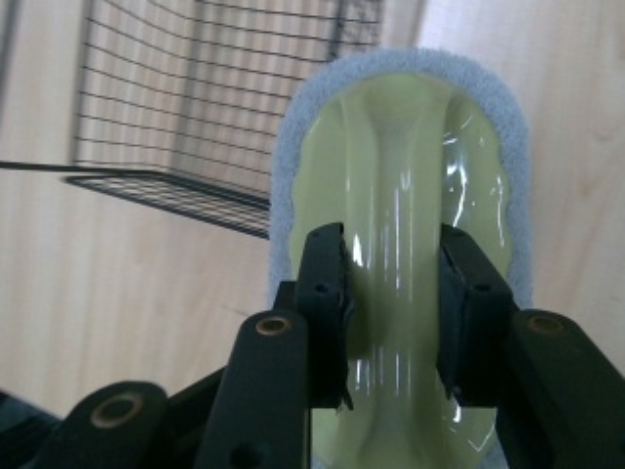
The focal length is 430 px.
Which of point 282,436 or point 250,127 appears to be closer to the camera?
point 282,436

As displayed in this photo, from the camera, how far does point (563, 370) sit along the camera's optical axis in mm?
58

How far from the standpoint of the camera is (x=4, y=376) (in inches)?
16.51

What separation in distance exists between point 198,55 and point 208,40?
13mm

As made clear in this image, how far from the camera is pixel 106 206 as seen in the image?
346 mm

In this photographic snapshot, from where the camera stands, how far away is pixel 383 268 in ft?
0.290

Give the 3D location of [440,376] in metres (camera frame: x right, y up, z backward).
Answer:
(0.027, -0.029, -0.086)

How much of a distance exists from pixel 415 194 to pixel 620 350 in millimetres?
210

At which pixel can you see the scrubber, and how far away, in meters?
(403, 176), 0.090 meters

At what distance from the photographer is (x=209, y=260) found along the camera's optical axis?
315mm

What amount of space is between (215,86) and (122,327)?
0.205 meters

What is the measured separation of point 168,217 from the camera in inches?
12.74

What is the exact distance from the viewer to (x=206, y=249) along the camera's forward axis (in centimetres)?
31.5

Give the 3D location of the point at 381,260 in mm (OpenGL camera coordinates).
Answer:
(15, -6, -89)

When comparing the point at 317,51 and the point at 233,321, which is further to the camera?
the point at 233,321

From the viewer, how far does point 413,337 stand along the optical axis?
0.086 meters

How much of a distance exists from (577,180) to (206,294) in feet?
0.833

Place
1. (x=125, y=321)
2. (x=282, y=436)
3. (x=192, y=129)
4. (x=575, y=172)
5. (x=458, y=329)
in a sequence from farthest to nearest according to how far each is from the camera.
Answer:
(x=125, y=321)
(x=192, y=129)
(x=575, y=172)
(x=458, y=329)
(x=282, y=436)
